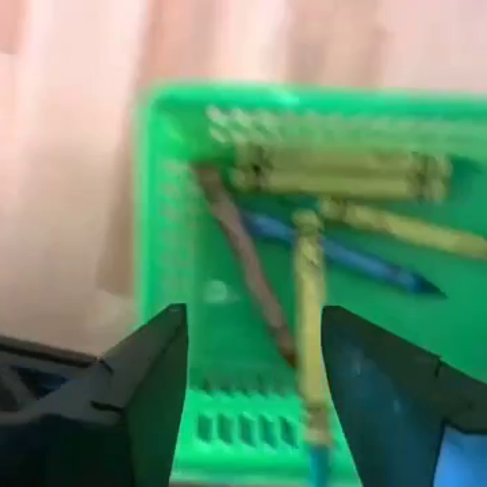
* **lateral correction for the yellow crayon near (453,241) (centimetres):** right by 7.9
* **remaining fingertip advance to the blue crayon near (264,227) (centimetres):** 6.0
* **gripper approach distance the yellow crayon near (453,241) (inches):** 2.3
